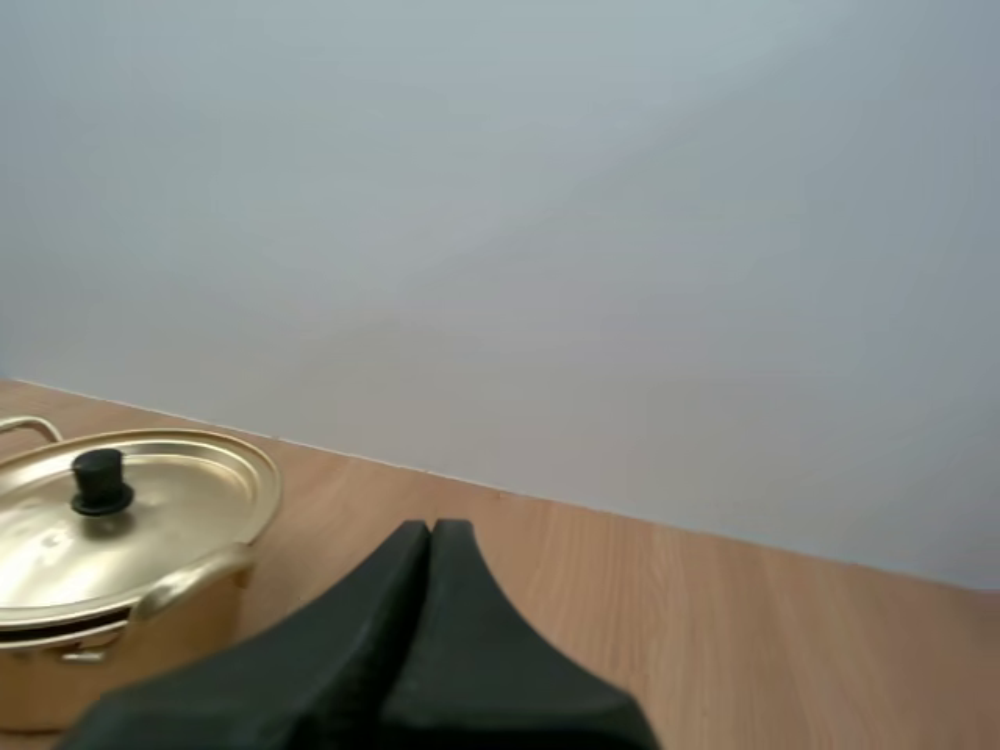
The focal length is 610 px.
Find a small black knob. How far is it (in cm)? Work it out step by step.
Position in the image: (102, 496)
Endpoints: (102, 449), (102, 514)
Span in pixels = 514 - 449 = 65 px
Real span ≈ 3.2 cm
Depth = focal length × real span / span in pixels = 610 × 3.2 / 65 = 30.0 cm
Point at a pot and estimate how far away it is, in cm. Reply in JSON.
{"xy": [130, 530], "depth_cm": 27.2}
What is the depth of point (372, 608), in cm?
7.6
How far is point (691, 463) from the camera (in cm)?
47.0
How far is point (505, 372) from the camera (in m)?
0.480
